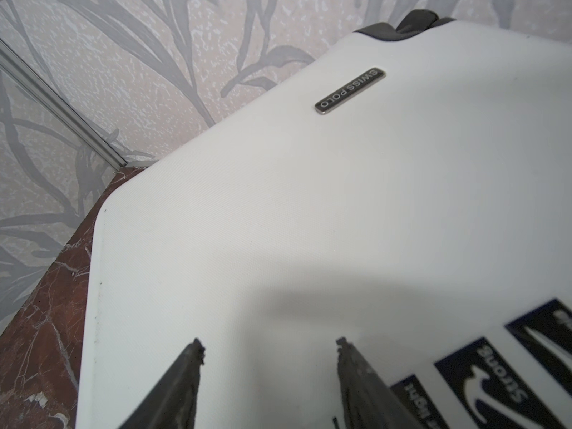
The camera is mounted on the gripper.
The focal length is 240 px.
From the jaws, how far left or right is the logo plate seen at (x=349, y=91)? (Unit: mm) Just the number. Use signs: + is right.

66

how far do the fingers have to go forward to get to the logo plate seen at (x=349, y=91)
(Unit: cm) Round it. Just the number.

14

